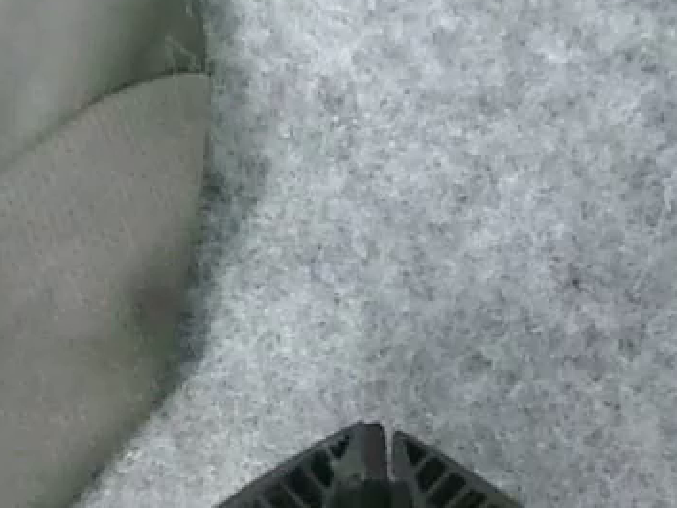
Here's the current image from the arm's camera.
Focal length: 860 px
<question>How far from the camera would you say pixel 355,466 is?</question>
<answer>approximately 4.5 in</answer>
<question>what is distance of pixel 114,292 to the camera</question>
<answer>approximately 5.3 in</answer>
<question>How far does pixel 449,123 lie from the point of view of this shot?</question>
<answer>approximately 5.7 in</answer>
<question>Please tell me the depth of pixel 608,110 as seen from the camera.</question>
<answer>approximately 5.5 in</answer>
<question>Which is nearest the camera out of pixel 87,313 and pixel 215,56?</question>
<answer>pixel 87,313</answer>
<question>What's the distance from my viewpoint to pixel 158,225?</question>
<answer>approximately 5.3 in</answer>
